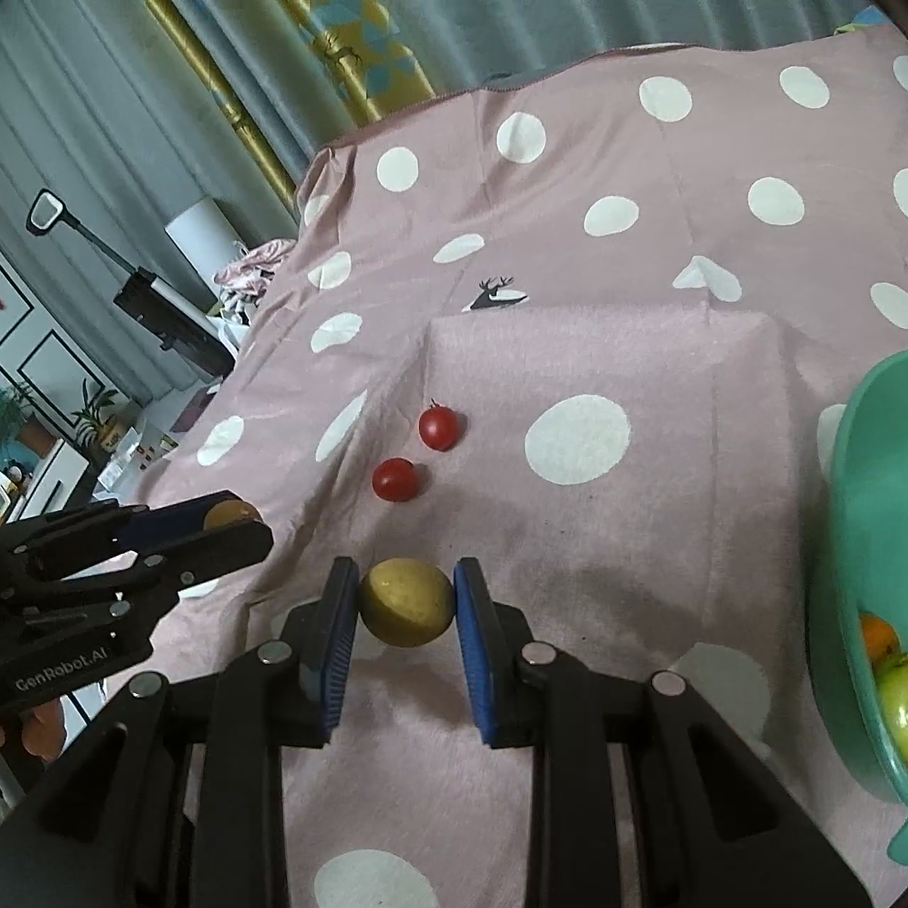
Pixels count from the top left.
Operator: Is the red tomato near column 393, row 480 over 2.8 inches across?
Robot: no
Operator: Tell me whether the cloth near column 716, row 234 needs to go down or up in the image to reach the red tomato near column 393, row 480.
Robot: down
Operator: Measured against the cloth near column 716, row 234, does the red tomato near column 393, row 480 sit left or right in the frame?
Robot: left
